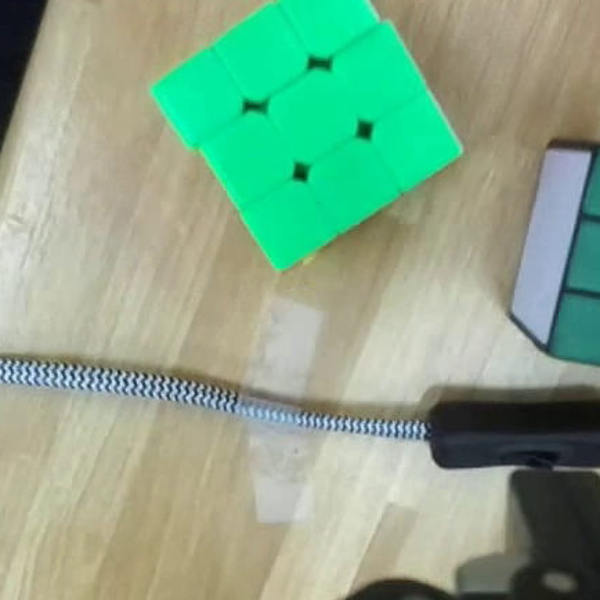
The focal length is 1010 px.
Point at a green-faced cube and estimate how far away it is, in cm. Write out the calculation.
Pixel: (299, 102)
Opposite edges: (245, 20), (376, 212)
Span in pixels = sqrt((376 - 245)^2 + (212 - 20)^2) = 232 px
True span ≈ 5.4 cm
Depth = focal length * true span / span in pixels = 1010 * 5.4 / 232 = 23.5 cm
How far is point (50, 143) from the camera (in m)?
0.296
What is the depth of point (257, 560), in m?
0.333
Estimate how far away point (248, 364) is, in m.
0.317
